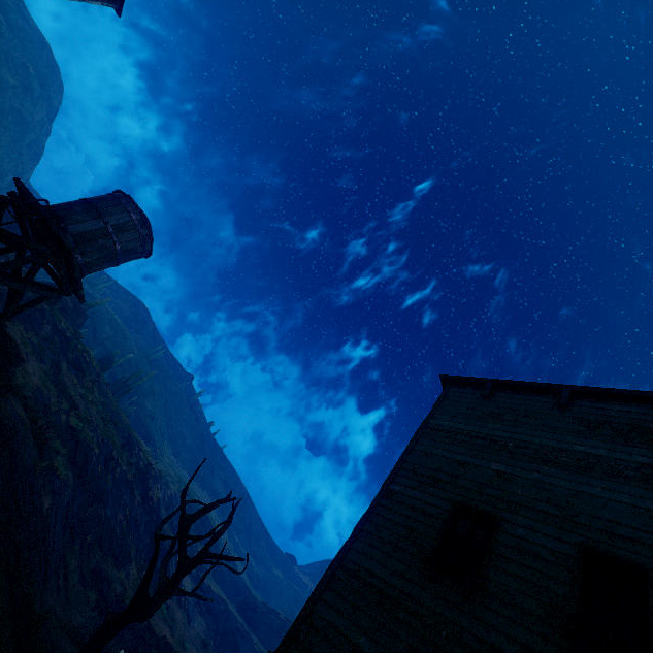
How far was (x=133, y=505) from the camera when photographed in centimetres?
2352

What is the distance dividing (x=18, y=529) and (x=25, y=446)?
136 inches

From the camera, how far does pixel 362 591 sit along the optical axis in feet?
18.9

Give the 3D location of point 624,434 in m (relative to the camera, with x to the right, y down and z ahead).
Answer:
(6.08, 2.20, 6.74)

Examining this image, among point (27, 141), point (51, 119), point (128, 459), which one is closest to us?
point (128, 459)

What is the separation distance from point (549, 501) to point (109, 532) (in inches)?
925

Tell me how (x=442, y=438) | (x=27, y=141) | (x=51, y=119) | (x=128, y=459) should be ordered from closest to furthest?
(x=442, y=438)
(x=128, y=459)
(x=27, y=141)
(x=51, y=119)

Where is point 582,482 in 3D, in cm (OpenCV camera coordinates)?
(476, 289, 616)

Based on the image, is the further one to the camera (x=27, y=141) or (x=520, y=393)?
(x=27, y=141)

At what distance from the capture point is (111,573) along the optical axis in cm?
1826

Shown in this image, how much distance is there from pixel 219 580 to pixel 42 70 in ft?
320

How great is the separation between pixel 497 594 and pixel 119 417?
31837 mm

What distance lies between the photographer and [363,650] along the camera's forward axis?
500 cm

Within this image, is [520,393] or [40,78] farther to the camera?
[40,78]

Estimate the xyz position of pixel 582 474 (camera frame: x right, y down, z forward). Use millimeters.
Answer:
(4875, 2801, 6305)

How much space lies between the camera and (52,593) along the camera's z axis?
1281 cm

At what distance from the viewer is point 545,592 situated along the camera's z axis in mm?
4904

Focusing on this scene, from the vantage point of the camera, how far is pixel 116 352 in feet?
129

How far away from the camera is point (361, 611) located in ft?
18.0

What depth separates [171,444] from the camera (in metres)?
69.1

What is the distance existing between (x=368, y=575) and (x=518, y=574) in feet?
8.04

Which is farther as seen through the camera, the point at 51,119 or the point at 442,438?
the point at 51,119

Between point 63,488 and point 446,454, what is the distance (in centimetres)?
1738
